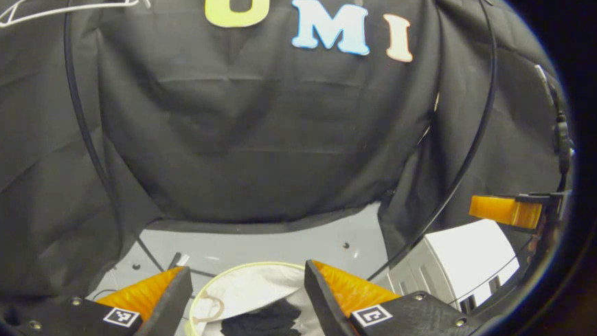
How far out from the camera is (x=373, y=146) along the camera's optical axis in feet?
3.763

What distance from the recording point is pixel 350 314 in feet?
0.264

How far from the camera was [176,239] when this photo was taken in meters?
1.168

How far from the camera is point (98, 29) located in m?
0.470

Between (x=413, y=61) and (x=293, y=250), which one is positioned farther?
(x=293, y=250)

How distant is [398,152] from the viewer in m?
1.236

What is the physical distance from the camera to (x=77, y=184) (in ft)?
1.929

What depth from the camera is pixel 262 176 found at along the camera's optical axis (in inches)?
43.16

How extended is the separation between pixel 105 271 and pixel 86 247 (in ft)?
0.946

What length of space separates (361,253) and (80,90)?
1798mm

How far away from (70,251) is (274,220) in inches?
48.60

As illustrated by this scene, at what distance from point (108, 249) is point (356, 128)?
154.0 centimetres

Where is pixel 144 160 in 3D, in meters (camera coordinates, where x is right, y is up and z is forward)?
(-0.739, 0.038, 0.872)

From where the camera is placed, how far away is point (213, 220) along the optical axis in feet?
4.085

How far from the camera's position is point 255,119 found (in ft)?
2.939

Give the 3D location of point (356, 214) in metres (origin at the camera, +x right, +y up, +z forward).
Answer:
(0.438, -0.374, 1.535)

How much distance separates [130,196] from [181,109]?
0.634 m

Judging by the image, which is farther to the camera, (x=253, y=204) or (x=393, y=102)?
(x=253, y=204)

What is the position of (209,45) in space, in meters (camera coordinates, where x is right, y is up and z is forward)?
(-0.326, 0.562, 0.696)

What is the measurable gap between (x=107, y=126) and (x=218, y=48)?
66.8 centimetres

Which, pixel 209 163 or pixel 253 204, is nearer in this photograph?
pixel 209 163
